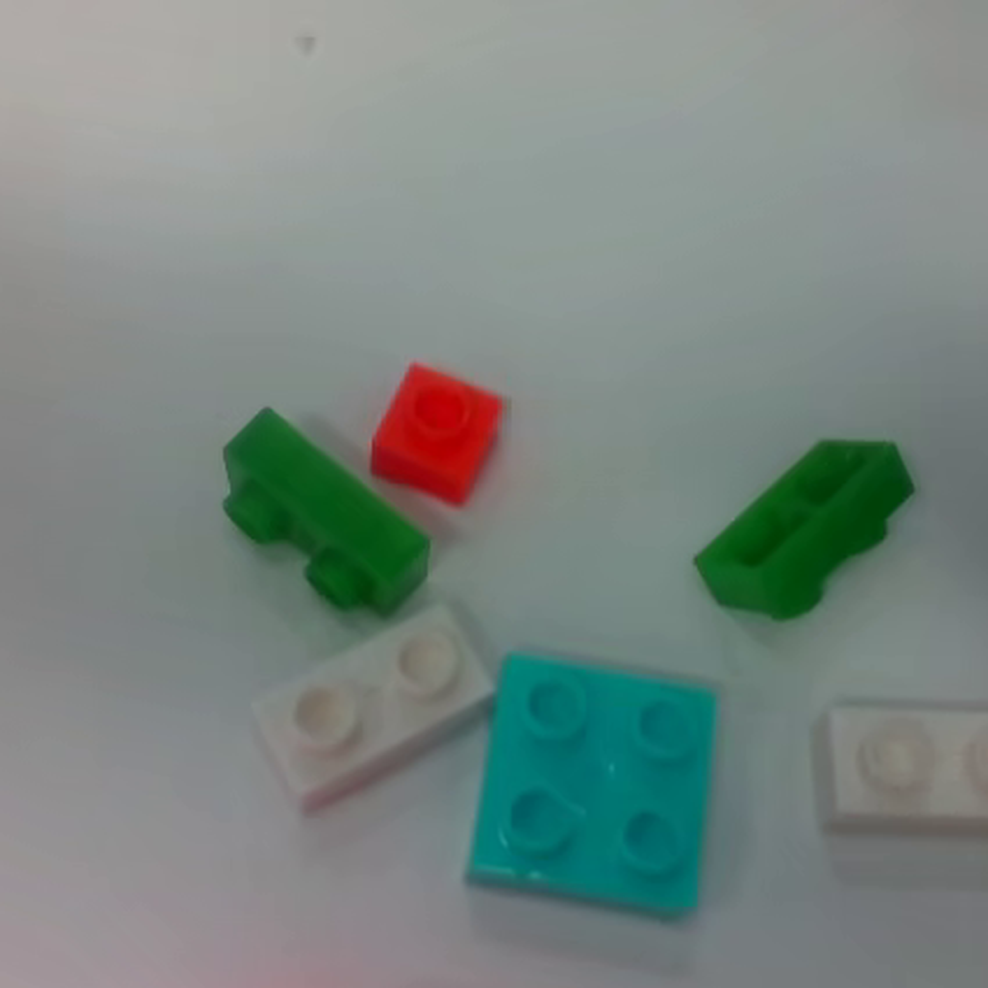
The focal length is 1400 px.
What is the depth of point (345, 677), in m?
0.20
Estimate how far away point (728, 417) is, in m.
0.23
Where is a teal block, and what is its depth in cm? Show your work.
Pixel: (600, 754)
Edge pixels: (581, 897), (617, 670)
Span in the image = √((617 - 581)² + (897 - 670)²) = 230 px
Physical span ≈ 3.3 cm
Depth = focal length × physical span / span in the image = 1400 × 3.3 / 230 = 20.1 cm
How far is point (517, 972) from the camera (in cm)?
19.4
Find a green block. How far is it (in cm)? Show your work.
Pixel: (291, 494)
Edge pixels: (226, 445), (410, 594)
Span in the image = √((410 - 226)² + (594 - 445)²) = 237 px
Physical span ≈ 3.4 cm
Depth = focal length × physical span / span in the image = 1400 × 3.4 / 237 = 20.1 cm
